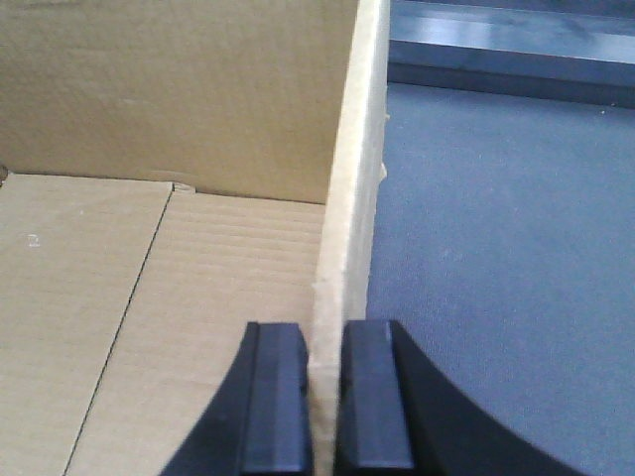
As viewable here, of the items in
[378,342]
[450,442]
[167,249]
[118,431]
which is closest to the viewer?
[450,442]

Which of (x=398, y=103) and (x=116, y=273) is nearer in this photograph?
(x=116, y=273)

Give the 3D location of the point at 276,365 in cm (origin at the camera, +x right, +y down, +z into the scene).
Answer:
(-0.8, 2.7, 9.3)

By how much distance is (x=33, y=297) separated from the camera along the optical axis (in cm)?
32.8

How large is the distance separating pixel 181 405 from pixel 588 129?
0.66m

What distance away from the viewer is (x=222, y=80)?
271 millimetres

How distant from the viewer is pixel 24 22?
0.26 m

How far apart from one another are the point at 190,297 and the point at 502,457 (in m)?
0.28

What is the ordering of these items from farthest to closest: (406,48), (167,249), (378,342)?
(406,48) > (167,249) > (378,342)

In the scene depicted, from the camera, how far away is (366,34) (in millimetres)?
137

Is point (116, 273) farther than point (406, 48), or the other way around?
point (406, 48)

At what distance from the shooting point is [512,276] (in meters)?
0.53

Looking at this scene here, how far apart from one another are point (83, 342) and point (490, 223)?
455 mm

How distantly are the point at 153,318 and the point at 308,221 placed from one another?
121mm

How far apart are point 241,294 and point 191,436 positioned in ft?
0.80

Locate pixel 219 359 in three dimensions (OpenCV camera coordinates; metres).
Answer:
(-0.058, 0.083, 0.294)

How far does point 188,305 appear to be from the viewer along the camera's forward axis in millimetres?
316

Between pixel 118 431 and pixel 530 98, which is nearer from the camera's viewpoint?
pixel 118 431

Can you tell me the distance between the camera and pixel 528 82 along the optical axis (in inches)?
28.56

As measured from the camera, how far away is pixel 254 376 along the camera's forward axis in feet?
0.30

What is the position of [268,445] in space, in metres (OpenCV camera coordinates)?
(-0.007, 0.034, 0.075)

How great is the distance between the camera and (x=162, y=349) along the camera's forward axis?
301mm

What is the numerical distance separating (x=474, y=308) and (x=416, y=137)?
281 mm
